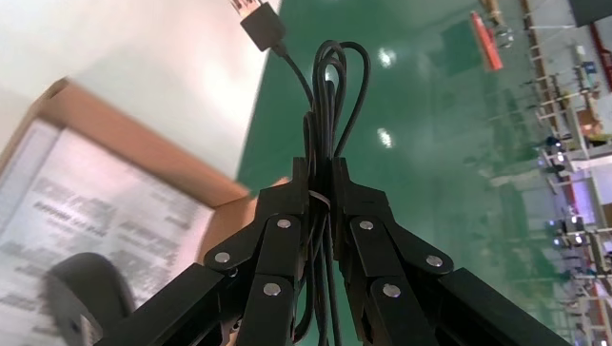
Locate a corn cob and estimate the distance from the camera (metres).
no corn cob visible
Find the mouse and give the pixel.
(84, 297)
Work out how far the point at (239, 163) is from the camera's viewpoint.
0.412 meters
